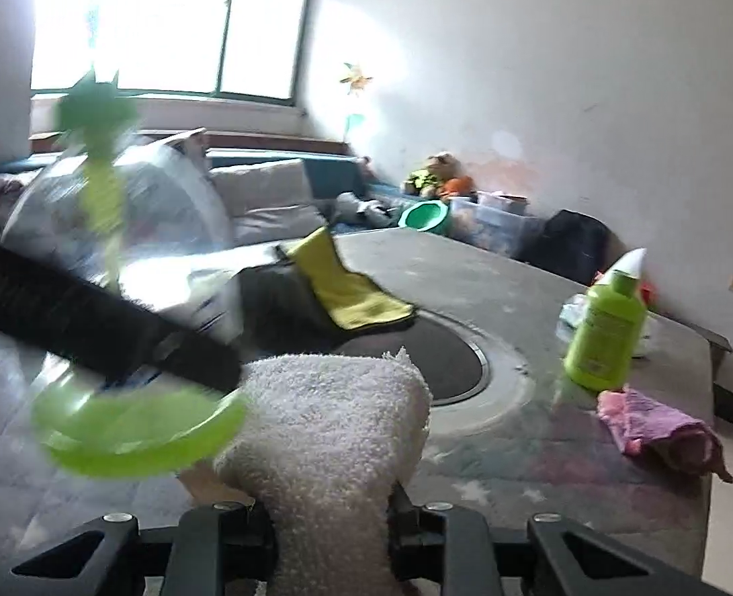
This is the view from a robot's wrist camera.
**Is the distance from the camera to the spot at pixel (x=453, y=468) greater than the distance to the spot at pixel (x=471, y=254)? (yes/no)**
No

**Is the distance from the camera to the spot at pixel (x=277, y=224) greater than the distance to the spot at pixel (x=100, y=358)? (yes/no)**
Yes

**Is the distance from the camera to the spot at pixel (x=322, y=20) greater than the distance to the spot at pixel (x=729, y=322)? (yes/no)**
Yes

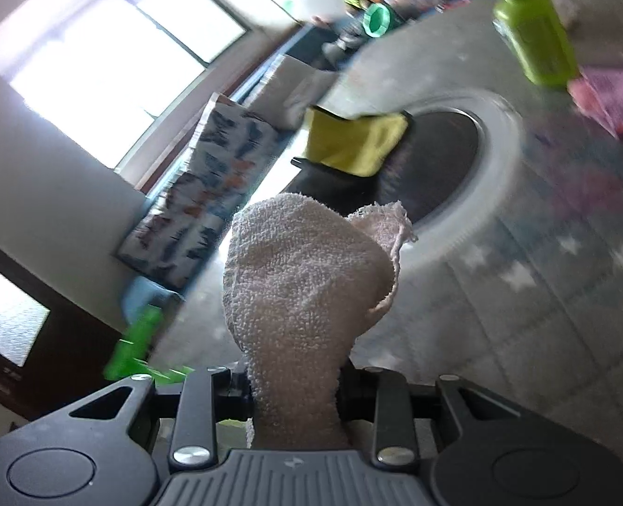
**Is the distance from the camera to the spot at pixel (x=76, y=85) greater than the distance to the spot at pixel (x=52, y=349)? (yes/no)**
Yes

**Is the distance from the camera to the spot at pixel (x=323, y=317) greater than the distance to the spot at pixel (x=286, y=17)? (yes/no)**
No

**Is the distance from the camera to the spot at pixel (x=90, y=313) greater than the distance to the spot at pixel (x=344, y=183)? (yes/no)**
Yes

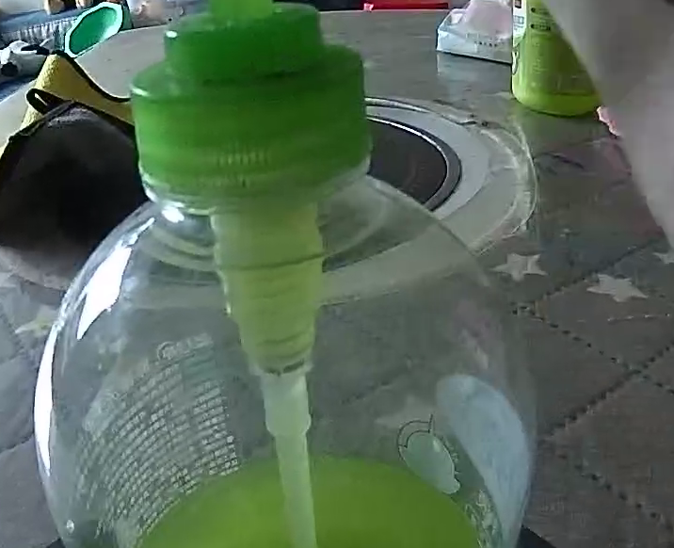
**Is the distance from the camera to the spot at pixel (x=231, y=201) greater than the distance to the spot at pixel (x=638, y=369)? (yes/no)**
No

**Is the distance from the camera to the spot at pixel (x=548, y=272) greater than the distance to the spot at pixel (x=91, y=399)? (yes/no)**
Yes

**Is the distance from the camera to the spot at pixel (x=427, y=538) greater than the distance to the spot at pixel (x=499, y=17)? (yes/no)**
No

